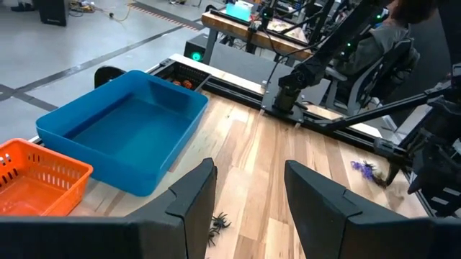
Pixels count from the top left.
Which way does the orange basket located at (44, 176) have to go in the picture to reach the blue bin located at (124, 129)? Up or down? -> Up
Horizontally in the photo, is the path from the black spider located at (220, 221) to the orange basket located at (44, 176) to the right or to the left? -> Left
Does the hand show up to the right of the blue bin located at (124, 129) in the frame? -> Yep
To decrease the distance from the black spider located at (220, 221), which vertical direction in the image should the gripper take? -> Down
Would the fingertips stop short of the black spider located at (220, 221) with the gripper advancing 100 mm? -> Yep
